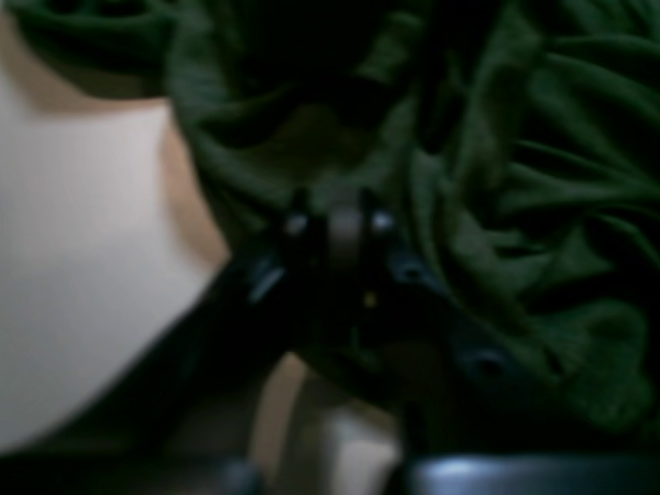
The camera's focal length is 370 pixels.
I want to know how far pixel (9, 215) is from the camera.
13.6 centimeters
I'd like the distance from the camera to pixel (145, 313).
12.8 centimeters
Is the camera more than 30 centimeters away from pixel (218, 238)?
no
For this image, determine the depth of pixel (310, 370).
12.7 centimeters
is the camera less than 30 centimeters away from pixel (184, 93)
yes
